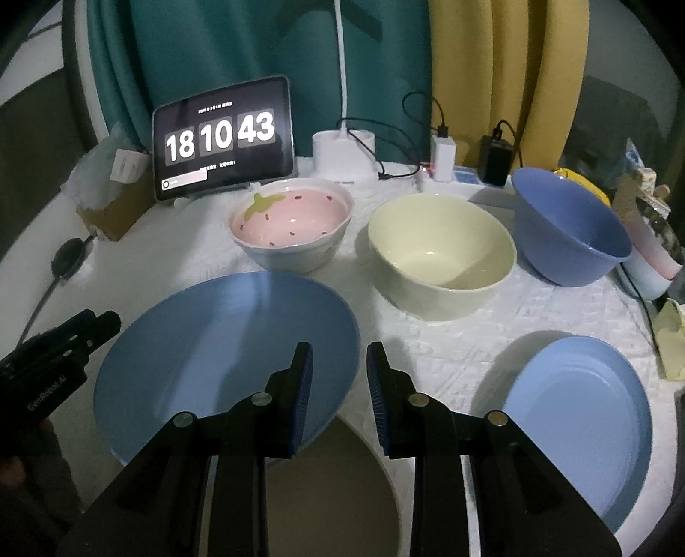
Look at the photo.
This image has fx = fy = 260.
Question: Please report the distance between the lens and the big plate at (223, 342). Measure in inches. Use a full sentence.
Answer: The distance between the lens and the big plate at (223, 342) is 7.7 inches.

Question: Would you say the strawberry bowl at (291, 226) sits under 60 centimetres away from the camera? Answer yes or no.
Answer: yes

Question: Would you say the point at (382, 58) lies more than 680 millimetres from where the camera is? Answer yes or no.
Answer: no

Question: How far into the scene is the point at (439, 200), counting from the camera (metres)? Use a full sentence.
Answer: Along the camera's viewing axis, the point at (439, 200) is 0.223 metres out.

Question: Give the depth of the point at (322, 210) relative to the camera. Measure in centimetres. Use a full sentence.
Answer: From the viewpoint of this photo, the point at (322, 210) is 27.5 centimetres away.

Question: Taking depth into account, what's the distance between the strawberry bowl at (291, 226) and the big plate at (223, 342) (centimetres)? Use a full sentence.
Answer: The strawberry bowl at (291, 226) and the big plate at (223, 342) sit about 15.0 centimetres from each other.

